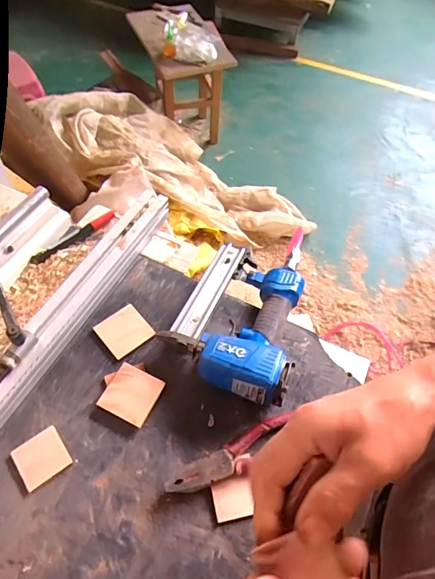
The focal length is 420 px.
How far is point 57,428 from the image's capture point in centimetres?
48.7

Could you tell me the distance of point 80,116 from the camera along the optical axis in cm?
145.7

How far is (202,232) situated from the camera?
156.7 cm

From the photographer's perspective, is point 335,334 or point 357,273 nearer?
point 335,334

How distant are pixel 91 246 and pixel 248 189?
47.84 inches

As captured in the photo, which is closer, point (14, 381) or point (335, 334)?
point (14, 381)

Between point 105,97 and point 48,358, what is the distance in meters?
1.301

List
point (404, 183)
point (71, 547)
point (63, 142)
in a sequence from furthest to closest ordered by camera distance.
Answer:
point (404, 183), point (63, 142), point (71, 547)

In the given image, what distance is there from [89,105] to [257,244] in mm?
816

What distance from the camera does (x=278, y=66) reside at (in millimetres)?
2499

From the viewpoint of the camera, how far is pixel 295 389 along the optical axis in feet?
1.722

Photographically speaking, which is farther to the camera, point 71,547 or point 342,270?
point 342,270

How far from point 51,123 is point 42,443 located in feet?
4.057

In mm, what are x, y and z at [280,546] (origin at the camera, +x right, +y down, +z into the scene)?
(39, 161, 260)

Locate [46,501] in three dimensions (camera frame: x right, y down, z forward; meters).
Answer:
(-0.184, 0.228, 0.446)

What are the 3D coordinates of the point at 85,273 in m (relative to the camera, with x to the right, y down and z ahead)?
(-0.181, -0.022, 0.570)

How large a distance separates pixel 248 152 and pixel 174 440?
175.0 centimetres

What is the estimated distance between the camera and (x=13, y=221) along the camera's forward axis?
1.956ft

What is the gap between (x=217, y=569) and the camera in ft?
1.371

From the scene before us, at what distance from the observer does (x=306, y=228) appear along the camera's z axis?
5.750 feet

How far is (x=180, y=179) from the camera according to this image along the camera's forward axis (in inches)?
62.12

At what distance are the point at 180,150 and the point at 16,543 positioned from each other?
4.983 feet

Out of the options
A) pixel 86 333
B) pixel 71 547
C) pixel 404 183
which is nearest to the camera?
pixel 71 547
